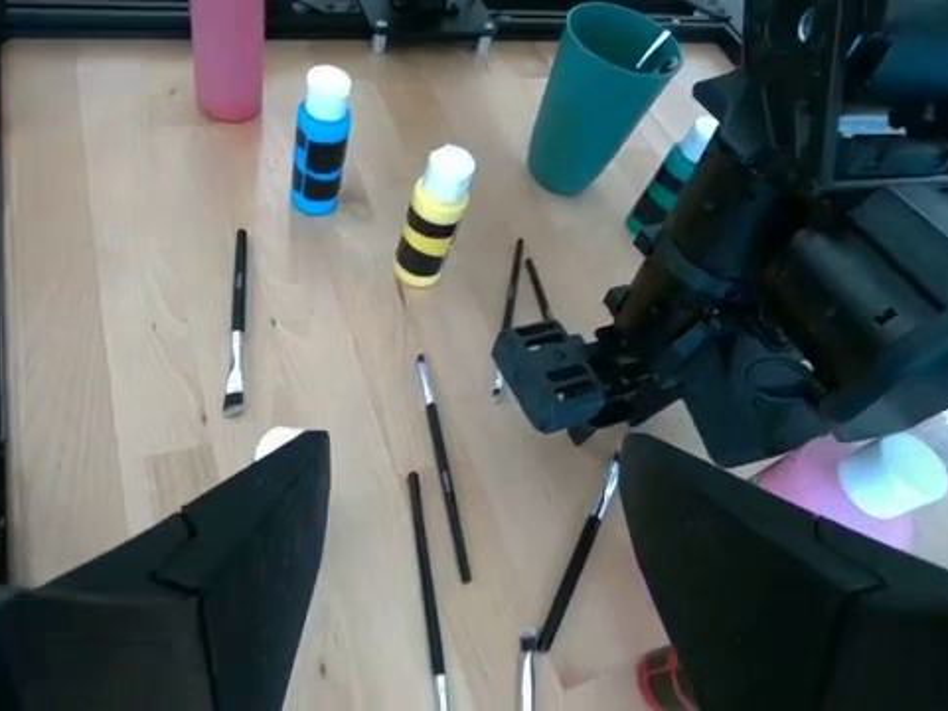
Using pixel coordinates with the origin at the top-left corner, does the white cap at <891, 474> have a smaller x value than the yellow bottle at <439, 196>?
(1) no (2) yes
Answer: (1)
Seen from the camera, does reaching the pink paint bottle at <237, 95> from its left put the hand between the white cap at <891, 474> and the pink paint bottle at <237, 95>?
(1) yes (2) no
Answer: (2)
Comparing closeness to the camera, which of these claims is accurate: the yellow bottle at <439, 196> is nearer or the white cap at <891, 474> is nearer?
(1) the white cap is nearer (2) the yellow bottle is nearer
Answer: (1)
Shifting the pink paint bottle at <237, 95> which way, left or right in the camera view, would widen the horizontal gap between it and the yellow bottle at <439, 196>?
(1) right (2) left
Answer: (2)
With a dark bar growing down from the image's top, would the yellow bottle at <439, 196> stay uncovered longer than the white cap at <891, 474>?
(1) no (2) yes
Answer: (1)
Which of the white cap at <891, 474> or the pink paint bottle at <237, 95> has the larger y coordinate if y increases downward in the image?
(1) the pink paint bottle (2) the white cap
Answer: (2)
